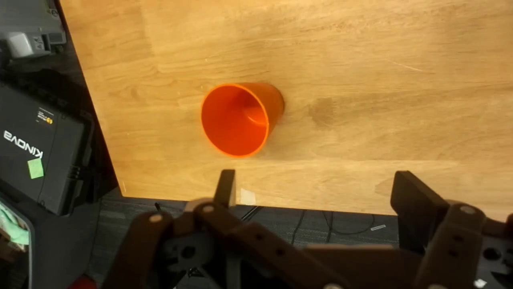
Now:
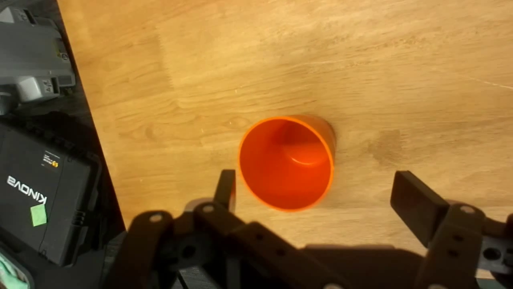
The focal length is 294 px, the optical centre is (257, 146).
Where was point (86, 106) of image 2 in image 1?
[78, 66]
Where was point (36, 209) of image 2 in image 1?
[33, 163]
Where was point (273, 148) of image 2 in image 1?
[234, 109]
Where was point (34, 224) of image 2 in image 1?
[32, 176]
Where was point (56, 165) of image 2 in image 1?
[50, 122]
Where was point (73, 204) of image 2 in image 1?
[68, 159]
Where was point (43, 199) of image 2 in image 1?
[39, 153]
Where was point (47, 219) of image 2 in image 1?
[44, 173]
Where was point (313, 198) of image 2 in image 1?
[255, 147]
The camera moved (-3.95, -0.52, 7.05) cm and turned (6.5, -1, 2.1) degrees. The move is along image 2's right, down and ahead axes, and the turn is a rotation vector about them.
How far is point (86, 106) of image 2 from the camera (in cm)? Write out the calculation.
In image 1: (78, 66)
Lens distortion: small
With the camera's turn undone = (78, 66) rotated by (-6.5, 1, -2.1) degrees = (87, 108)
Disparity in y = 108 − 106 = 2 px, too small to triangulate
Depth by eye ≈ 143.9 cm
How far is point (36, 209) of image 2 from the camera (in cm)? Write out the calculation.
In image 1: (33, 163)
Lens distortion: small
With the camera's turn undone = (33, 163) rotated by (-6.5, 1, -2.1) degrees = (39, 205)
Disparity in y = 205 − 209 = -4 px, too small to triangulate
Depth by eye ≈ 117.1 cm
